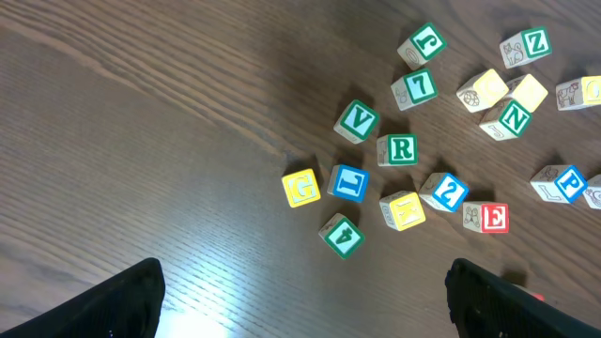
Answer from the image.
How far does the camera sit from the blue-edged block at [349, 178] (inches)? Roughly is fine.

About 11 inches

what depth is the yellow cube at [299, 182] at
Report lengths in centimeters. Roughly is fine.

About 28 centimeters

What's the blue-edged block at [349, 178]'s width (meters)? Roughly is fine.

About 0.03 meters

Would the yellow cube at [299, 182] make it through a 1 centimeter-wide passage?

No

